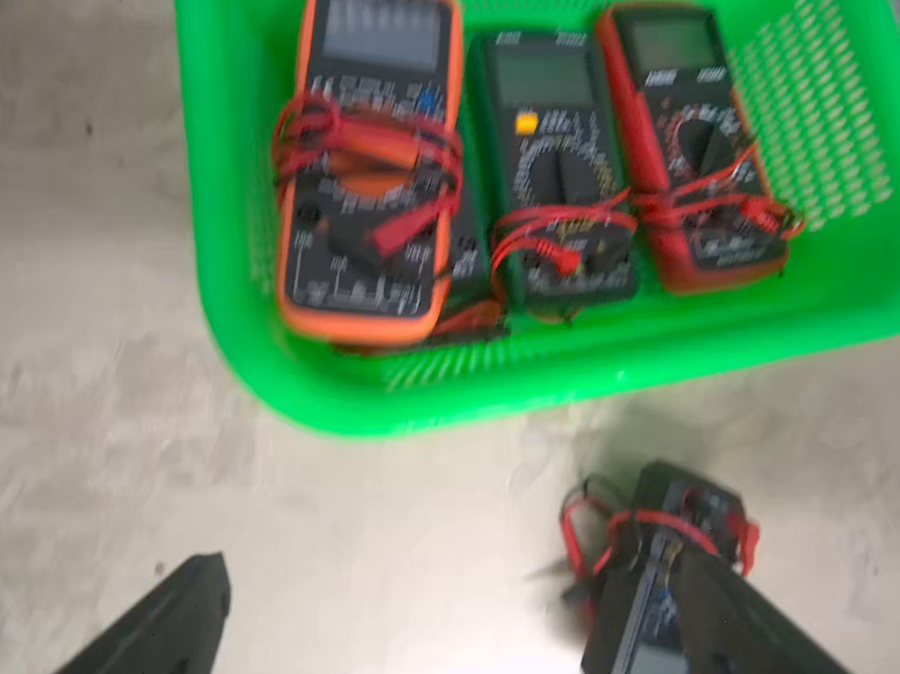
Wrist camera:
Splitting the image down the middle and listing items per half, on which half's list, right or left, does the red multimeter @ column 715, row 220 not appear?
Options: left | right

left

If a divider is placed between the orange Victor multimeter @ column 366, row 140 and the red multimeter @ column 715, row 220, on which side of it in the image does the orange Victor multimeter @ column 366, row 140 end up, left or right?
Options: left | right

left

